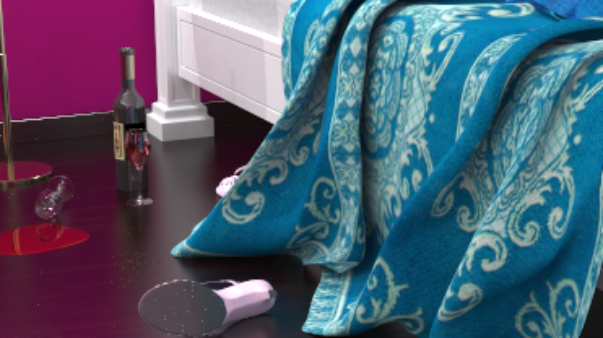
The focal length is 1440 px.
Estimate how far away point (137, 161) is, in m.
2.988
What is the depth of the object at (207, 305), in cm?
226.9
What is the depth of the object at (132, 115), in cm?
312.2
